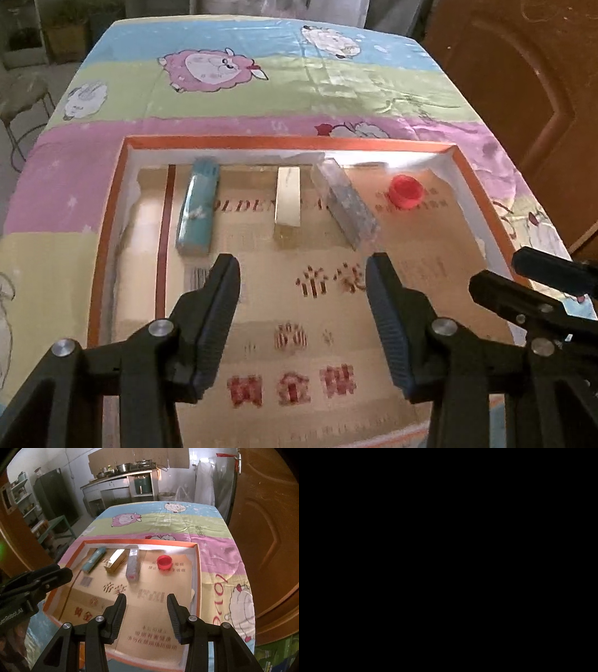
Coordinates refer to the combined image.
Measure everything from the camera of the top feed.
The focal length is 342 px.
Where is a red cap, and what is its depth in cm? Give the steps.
Position in the image: (406, 192)
Edge pixels: (388, 186), (424, 200)
Span in pixels = sqrt((424 - 388)^2 + (200 - 186)^2) = 39 px
Actual span: about 3.3 cm
Depth = focal length * actual span / span in pixels = 342 * 3.3 / 39 = 28.9 cm
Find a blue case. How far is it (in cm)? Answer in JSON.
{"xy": [198, 210], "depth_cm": 22.6}
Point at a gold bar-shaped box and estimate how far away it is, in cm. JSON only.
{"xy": [289, 201], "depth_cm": 23.9}
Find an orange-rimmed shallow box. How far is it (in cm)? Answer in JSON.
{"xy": [112, 208], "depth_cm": 20.3}
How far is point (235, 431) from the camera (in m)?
0.15
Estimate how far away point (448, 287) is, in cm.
23.2
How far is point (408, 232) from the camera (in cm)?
26.1
